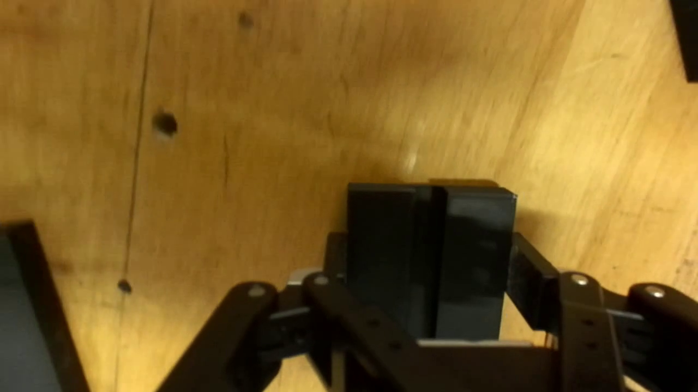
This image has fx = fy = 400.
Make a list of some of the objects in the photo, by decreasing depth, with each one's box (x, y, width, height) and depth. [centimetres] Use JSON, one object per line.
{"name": "black plastic part", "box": [0, 223, 89, 169], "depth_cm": 15.9}
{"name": "black plastic part", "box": [346, 184, 170, 156], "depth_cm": 15.9}
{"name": "black flat panel", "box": [436, 187, 80, 153], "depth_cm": 15.1}
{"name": "black flat panel", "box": [346, 184, 70, 143], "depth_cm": 14.8}

